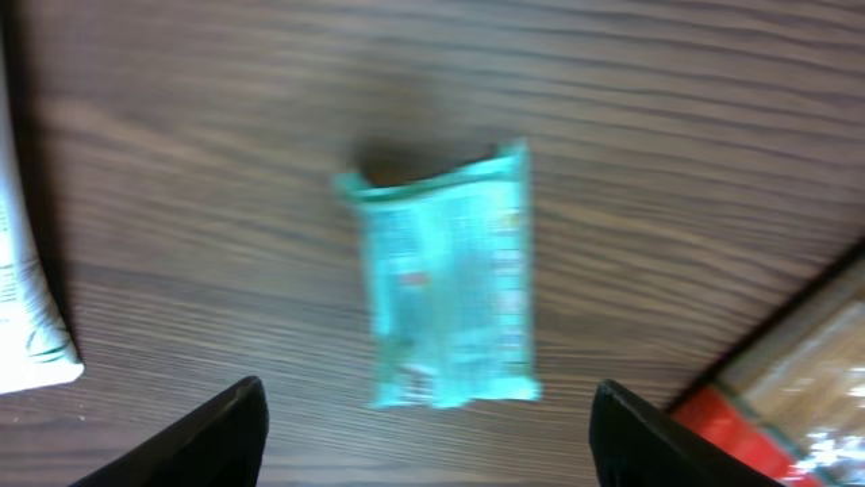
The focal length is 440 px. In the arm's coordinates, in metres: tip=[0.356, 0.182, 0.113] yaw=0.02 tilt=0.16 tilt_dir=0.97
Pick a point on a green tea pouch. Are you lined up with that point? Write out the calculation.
Green tea pouch: pixel (446, 222)
Where the gripper would land: (407, 253)
Gap right in the picture ≈ 0.017 m
Gap up in the picture ≈ 0.014 m
Picture right, in the arm's axes = (cos(yaw), sin(yaw)) = (cos(0.02), sin(0.02)) = (1.000, 0.020)
Picture up, in the arm's axes = (-sin(yaw), cos(yaw)) = (-0.020, 1.000)
Move = gap right * picture right + gap up * picture up = 0.017 * (1.000, 0.020) + 0.014 * (-0.020, 1.000) = (0.017, 0.014) m
New position = tip + move = (0.356, 0.182) + (0.017, 0.014) = (0.373, 0.196) m
Distance to move = sqrt(0.017^2 + 0.014^2) = 0.022 m
Lined up (within 0.02 m)? 0.022 >= 0.02, so no
